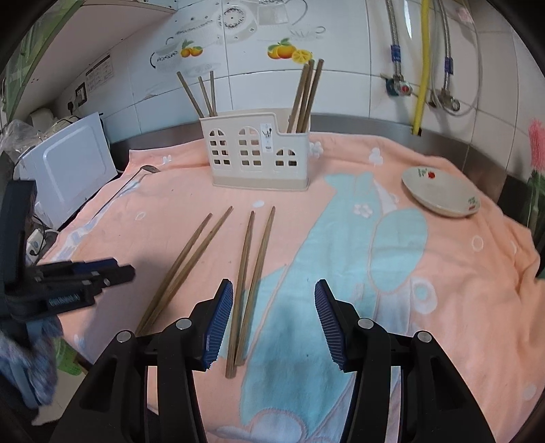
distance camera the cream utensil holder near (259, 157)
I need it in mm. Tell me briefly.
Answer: About 342 millimetres.
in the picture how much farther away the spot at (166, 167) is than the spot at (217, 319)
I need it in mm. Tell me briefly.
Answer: Roughly 417 millimetres farther from the camera.
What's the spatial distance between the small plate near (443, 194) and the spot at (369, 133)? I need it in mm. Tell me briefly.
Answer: It's about 214 millimetres.
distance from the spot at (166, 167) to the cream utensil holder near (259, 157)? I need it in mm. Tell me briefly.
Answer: ~316 millimetres
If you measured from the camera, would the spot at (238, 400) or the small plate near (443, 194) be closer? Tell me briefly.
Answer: The nearer one is the spot at (238, 400).
